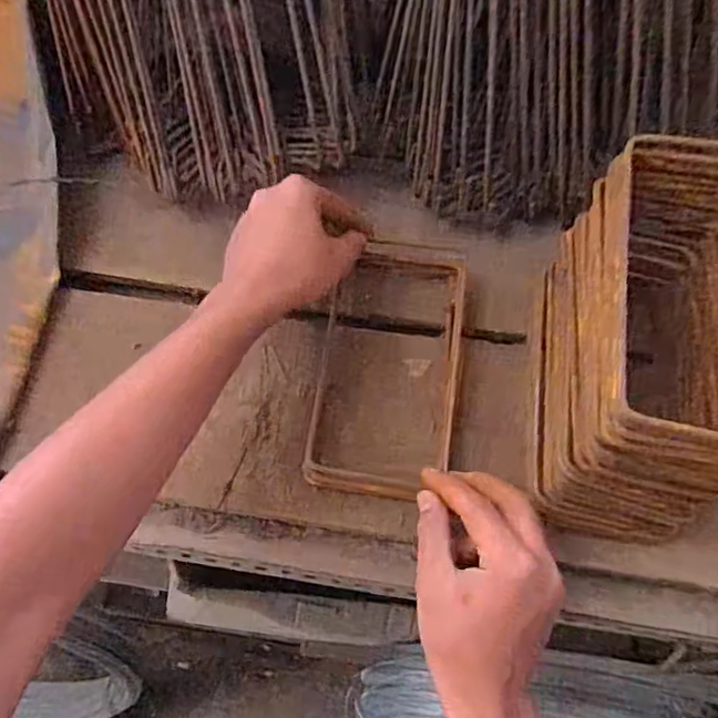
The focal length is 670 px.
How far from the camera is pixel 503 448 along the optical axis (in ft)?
1.64

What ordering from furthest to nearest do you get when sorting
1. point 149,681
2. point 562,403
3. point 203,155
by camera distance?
point 149,681 → point 203,155 → point 562,403

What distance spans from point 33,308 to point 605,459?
41.2cm

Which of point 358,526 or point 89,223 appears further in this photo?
point 89,223

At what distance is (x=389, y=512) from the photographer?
1.529 ft

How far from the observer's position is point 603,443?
39.1cm

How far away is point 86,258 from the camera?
1.771 ft

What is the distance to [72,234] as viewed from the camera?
1.770 feet

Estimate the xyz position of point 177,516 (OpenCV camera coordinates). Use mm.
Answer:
(-135, 117, 465)

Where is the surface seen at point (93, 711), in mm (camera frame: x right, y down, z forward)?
(-528, 701, 1193)

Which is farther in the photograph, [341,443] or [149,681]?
[149,681]

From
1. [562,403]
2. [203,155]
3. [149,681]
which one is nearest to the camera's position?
[562,403]

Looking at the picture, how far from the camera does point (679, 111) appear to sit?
1.714 feet

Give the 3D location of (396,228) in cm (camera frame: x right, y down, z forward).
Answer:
(2.6, -10.6, 58.8)

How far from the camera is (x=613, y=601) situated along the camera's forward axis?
0.49 meters

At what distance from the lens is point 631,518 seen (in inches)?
17.68

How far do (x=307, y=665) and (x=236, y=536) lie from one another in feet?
3.20

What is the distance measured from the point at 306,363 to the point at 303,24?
0.796ft

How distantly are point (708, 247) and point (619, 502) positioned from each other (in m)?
0.19

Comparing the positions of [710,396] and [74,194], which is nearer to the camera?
[710,396]

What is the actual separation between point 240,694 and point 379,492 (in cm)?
103.3

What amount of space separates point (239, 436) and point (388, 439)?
0.366 feet

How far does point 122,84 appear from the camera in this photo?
524 millimetres
